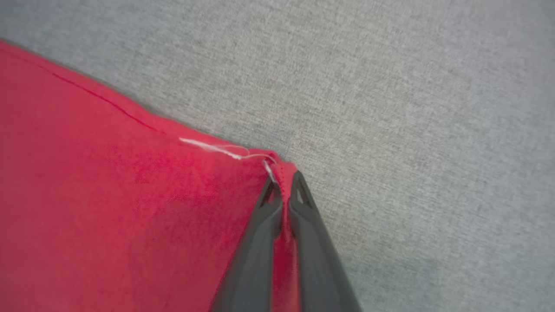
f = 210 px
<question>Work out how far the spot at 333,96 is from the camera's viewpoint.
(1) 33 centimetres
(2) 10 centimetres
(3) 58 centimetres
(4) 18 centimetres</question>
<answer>(2)</answer>
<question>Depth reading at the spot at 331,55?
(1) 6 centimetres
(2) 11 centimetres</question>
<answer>(2)</answer>
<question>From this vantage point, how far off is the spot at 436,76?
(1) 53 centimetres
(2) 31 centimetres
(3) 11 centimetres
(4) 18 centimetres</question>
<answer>(3)</answer>
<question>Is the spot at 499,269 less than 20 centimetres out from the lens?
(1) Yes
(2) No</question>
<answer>(1)</answer>
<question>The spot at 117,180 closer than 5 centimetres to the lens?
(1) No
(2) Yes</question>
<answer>(1)</answer>
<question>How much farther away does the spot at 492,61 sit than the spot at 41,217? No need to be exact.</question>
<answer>2 centimetres</answer>
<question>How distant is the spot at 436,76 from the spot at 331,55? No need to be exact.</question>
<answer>6 centimetres</answer>
